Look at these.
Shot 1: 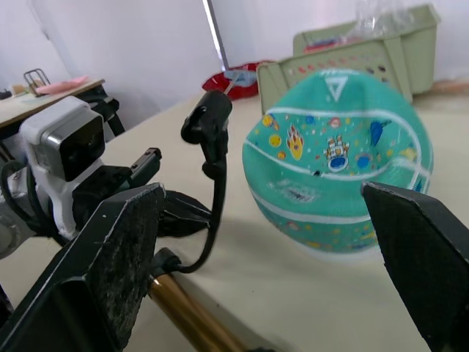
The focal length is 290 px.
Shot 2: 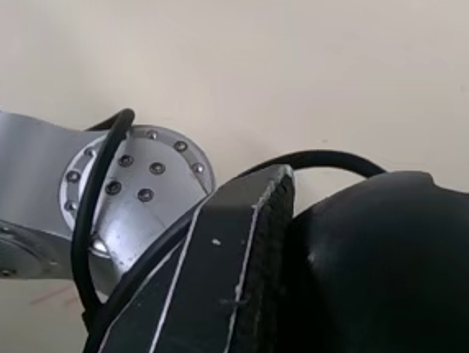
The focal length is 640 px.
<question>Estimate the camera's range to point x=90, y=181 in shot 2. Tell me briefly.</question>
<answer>9.6 inches.</answer>
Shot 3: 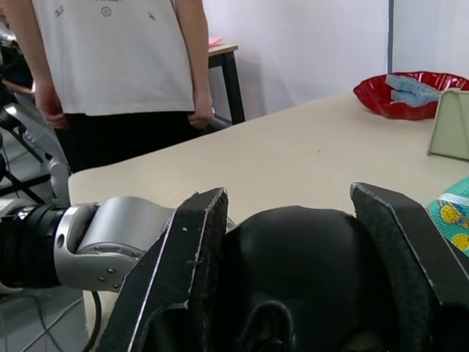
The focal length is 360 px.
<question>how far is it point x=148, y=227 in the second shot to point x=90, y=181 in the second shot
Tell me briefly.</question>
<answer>Estimated: 1.0 inches.</answer>
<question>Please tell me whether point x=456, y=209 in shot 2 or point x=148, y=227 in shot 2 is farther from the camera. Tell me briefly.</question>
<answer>Point x=148, y=227 in shot 2 is deeper.</answer>
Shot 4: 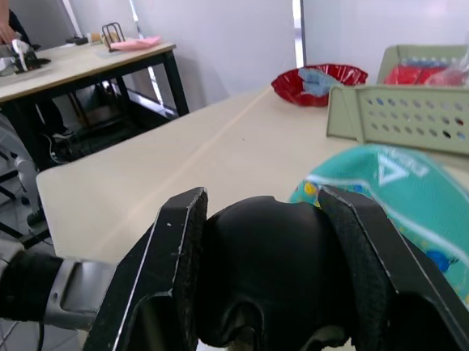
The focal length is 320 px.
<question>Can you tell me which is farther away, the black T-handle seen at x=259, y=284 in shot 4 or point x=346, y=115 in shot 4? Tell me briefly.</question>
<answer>Probably point x=346, y=115 in shot 4.</answer>
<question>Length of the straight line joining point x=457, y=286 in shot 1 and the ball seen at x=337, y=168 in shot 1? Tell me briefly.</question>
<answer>Around 8.2 inches.</answer>
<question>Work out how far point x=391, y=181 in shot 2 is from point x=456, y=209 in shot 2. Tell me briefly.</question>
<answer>Estimated: 0.4 inches.</answer>
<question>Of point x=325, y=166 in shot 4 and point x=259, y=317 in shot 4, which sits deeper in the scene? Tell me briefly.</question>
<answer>point x=325, y=166 in shot 4</answer>
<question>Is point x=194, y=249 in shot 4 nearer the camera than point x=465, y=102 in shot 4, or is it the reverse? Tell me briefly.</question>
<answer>Pretty sure it's point x=194, y=249 in shot 4.</answer>
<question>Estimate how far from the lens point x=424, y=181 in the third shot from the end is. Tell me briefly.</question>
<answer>Maybe 3.4 inches.</answer>
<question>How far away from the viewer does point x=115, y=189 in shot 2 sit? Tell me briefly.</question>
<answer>The camera is 9.9 inches from point x=115, y=189 in shot 2.</answer>
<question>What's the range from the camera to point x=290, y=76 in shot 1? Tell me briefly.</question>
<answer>19.6 inches or so.</answer>
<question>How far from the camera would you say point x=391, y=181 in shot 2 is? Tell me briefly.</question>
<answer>About 3.4 inches.</answer>
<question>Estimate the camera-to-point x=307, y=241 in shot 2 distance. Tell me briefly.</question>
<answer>Maybe 3.2 inches.</answer>
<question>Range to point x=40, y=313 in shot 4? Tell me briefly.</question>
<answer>Somewhere near 10.4 inches.</answer>
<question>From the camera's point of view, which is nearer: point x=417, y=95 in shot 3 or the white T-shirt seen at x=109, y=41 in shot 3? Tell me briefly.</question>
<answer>The nearer one is point x=417, y=95 in shot 3.</answer>
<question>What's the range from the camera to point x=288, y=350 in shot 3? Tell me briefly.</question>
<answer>2.5 inches from the camera.</answer>
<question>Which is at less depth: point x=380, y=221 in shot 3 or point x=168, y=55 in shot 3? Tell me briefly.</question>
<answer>Should be point x=380, y=221 in shot 3.</answer>
